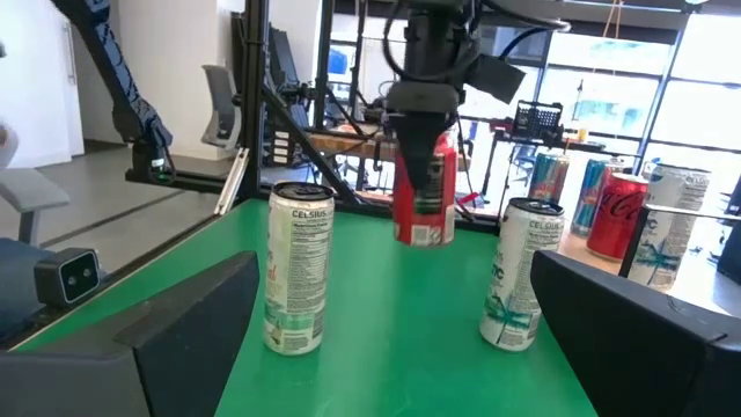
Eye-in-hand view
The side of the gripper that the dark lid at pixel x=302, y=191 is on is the left.
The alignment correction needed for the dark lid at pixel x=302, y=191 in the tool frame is 69 millimetres to the left and 47 millimetres down.
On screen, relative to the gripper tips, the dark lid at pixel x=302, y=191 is higher.
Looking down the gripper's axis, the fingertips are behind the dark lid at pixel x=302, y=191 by 221 millimetres.
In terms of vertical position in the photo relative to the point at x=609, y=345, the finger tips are further up.
